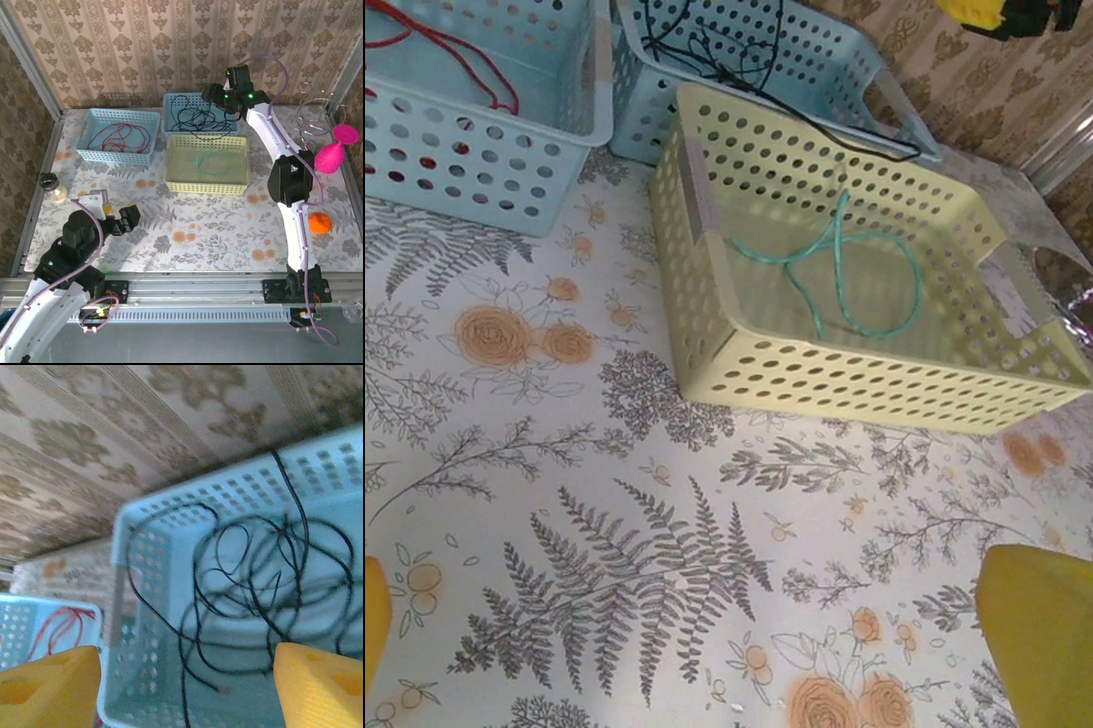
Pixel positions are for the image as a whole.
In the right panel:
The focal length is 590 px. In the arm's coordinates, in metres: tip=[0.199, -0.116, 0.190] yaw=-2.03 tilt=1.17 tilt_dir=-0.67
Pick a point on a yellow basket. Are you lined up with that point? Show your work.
Yellow basket: pixel (863, 387)
Going straight down, the gripper lands at: (483, 724)
Gap right in the picture ≈ 0.180 m
Gap up in the picture ≈ 0.175 m
Picture right, in the arm's axes = (cos(yaw), sin(yaw)) = (cos(-2.03), sin(-2.03)) = (-0.443, -0.896)
Picture up, in the arm's axes = (-sin(yaw), cos(yaw)) = (0.896, -0.443)
Move = gap right × picture right + gap up × picture up = 0.180 × (-0.443, -0.896) + 0.175 × (0.896, -0.443) = (0.077, -0.239) m
Goal = tip + move = (0.199, -0.116) + (0.077, -0.239) = (0.276, -0.355) m
Distance to move = √(0.077² + (-0.239)²) = 0.251 m
Lined up (within 0.02 m)? 0.251 ≥ 0.02, so no
